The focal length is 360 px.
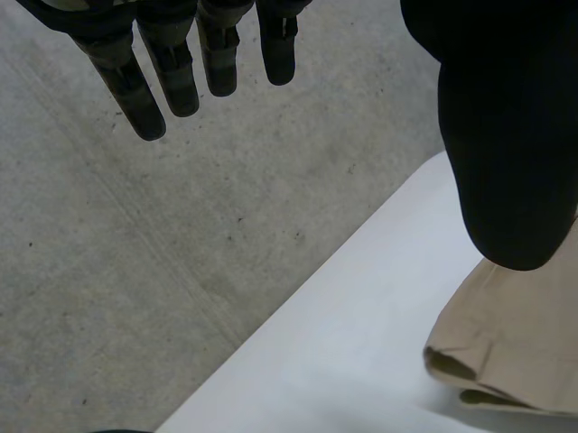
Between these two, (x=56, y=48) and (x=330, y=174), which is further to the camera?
(x=330, y=174)

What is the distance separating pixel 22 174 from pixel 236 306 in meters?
0.373

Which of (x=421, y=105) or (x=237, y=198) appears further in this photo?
(x=421, y=105)

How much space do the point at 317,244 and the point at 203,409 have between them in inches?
13.84

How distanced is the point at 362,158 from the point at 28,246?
0.638 m

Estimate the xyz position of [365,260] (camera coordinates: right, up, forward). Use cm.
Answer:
(11.9, -6.5, 56.2)

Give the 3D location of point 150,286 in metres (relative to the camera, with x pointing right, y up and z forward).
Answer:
(-0.216, -0.104, 0.548)

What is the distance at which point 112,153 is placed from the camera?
559mm

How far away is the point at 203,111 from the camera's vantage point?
25.40 inches

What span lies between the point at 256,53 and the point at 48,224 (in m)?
0.497

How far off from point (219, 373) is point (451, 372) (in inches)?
15.33

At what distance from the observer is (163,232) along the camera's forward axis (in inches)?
22.55

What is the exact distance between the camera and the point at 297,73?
762 mm

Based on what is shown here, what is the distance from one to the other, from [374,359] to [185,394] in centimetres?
34.7

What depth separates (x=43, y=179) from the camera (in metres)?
0.509

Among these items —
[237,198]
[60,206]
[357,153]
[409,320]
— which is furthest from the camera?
[357,153]

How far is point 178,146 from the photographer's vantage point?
0.610m

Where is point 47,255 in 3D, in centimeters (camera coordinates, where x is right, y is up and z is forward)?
(-34.0, -5.1, 49.3)

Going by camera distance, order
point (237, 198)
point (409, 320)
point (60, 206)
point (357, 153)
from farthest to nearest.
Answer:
1. point (357, 153)
2. point (237, 198)
3. point (60, 206)
4. point (409, 320)

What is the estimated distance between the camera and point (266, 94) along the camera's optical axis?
715mm

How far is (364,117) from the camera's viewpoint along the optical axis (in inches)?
32.66

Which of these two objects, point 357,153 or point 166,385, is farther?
point 357,153

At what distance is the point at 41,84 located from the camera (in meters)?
0.532
